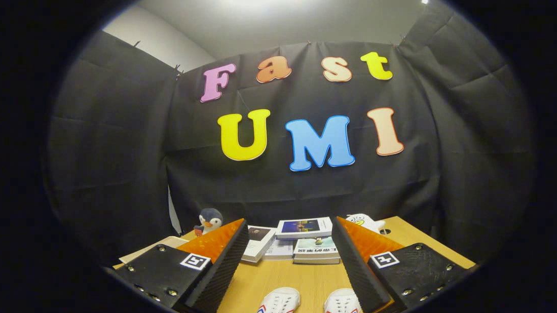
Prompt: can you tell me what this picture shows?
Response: a fisheye view of a wooden table with books or boxes, a plush penguin and a pair of white shoe-like things, with gripper fingers at the sides and colorful letters reading "fast umi" on a black curtain behind.

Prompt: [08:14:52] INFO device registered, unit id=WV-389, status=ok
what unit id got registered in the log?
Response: it's WV-389

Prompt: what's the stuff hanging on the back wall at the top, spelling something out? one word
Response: letters

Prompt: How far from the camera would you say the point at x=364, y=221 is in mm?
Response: About 478 mm.

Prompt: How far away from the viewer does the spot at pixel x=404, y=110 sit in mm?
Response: About 751 mm.

